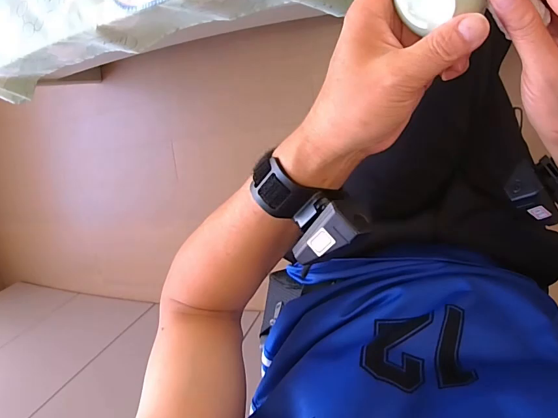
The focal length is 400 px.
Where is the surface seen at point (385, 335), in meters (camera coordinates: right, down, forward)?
(0.083, 0.103, 0.304)

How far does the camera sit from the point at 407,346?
0.301 m

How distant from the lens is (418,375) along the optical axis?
0.283 m

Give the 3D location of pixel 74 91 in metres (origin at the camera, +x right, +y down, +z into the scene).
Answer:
(-0.735, -0.387, 1.245)

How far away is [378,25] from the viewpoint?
22.1 centimetres

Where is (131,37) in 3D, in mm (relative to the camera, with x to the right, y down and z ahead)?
(-275, -300, 646)

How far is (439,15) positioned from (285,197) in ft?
0.526

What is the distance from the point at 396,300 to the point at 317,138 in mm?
178

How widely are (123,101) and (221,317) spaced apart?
1.025 meters

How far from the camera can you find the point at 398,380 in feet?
0.908

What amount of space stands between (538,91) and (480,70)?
0.216m

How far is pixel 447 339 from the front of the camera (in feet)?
1.019

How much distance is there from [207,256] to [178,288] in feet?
0.170

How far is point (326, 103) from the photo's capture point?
24.6 cm

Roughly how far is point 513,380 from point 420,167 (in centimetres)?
24.0

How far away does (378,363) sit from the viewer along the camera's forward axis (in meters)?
0.282

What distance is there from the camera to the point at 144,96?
1.149 meters

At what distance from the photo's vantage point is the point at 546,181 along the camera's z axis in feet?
0.855
